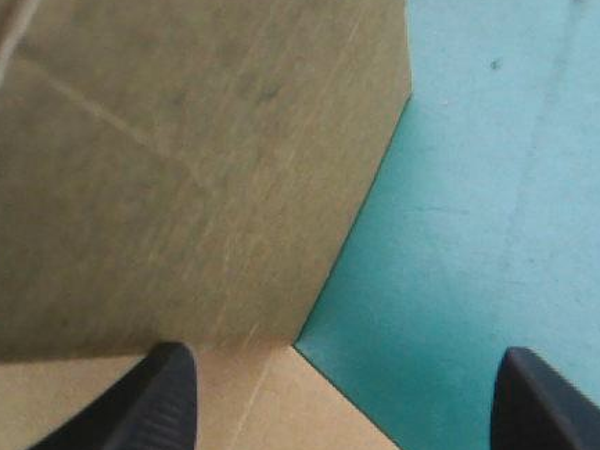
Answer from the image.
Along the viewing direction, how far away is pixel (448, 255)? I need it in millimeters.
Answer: About 228 mm
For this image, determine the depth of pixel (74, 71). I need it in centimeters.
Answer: About 8 cm
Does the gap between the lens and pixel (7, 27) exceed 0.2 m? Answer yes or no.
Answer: No
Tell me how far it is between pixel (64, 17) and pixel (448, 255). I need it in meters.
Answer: About 0.18 m
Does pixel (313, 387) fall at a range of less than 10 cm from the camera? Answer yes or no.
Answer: No
